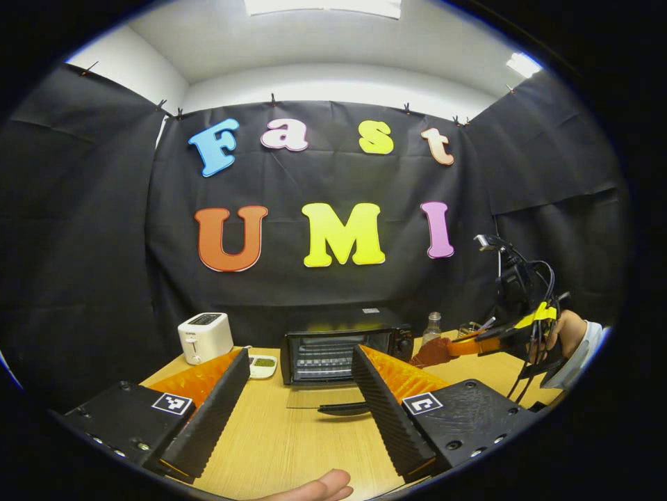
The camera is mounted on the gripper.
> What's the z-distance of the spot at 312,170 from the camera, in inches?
36.2 in.
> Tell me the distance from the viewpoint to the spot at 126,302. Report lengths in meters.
0.522 m.
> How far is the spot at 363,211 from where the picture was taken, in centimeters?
93.0 cm.
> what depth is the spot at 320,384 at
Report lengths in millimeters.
474 mm.
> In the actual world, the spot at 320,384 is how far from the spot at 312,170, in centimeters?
90.7 cm.
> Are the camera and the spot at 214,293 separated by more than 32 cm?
Yes.
